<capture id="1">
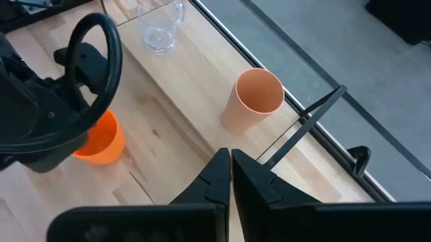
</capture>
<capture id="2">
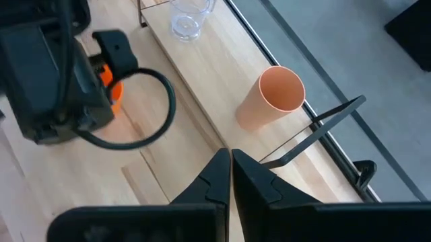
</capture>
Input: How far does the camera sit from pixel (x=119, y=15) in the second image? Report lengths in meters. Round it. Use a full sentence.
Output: Seen from the camera, pixel (x=119, y=15) in the second image lies at a depth of 0.5 m.
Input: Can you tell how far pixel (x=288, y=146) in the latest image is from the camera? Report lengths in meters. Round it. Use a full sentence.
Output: The camera sees pixel (x=288, y=146) in the latest image at a depth of 0.5 m.
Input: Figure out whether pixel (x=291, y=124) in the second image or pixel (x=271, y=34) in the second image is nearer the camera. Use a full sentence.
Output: Measured from the camera, the closer of pixel (x=271, y=34) in the second image and pixel (x=291, y=124) in the second image is pixel (x=291, y=124) in the second image.
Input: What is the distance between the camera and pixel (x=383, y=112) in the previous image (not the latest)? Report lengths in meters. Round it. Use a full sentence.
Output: The estimated depth of pixel (x=383, y=112) in the previous image (not the latest) from the camera is 1.7 m.
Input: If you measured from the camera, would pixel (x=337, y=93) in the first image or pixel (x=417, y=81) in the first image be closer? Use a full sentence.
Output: The nearer to the camera, of pixel (x=337, y=93) in the first image and pixel (x=417, y=81) in the first image, is pixel (x=337, y=93) in the first image.
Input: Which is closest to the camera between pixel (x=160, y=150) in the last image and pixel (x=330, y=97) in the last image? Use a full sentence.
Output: In the comparison between pixel (x=160, y=150) in the last image and pixel (x=330, y=97) in the last image, the closer to the camera is pixel (x=160, y=150) in the last image.
